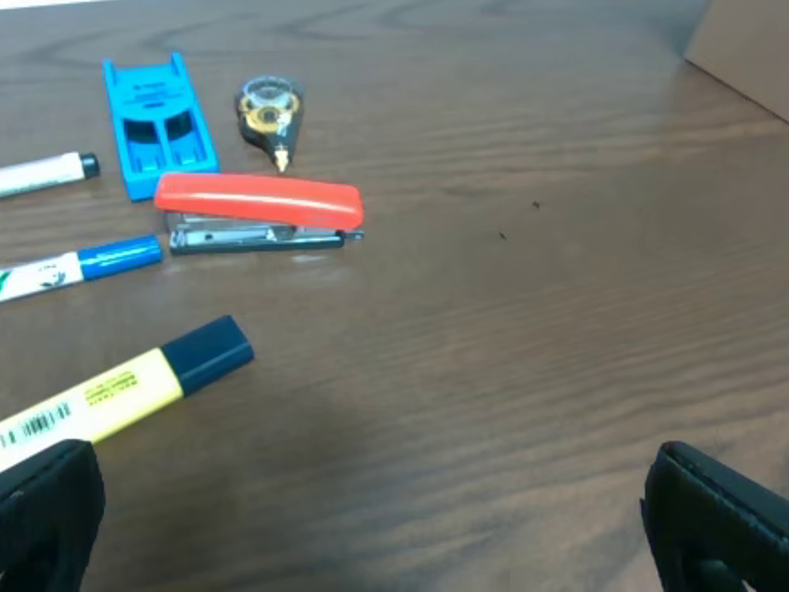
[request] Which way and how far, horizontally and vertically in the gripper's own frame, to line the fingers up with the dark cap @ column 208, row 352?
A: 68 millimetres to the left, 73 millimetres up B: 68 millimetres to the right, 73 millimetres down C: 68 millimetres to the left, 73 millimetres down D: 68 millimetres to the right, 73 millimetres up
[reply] C
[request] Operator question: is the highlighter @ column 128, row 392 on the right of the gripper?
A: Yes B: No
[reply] B
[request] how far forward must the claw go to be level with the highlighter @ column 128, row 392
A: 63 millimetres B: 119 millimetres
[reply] B
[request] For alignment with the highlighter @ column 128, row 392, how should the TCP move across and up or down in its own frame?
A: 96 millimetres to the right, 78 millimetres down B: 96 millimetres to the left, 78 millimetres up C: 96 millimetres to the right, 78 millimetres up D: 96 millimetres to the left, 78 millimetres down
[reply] D
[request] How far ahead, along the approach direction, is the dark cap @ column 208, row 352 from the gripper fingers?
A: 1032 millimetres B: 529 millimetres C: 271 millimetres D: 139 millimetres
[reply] D
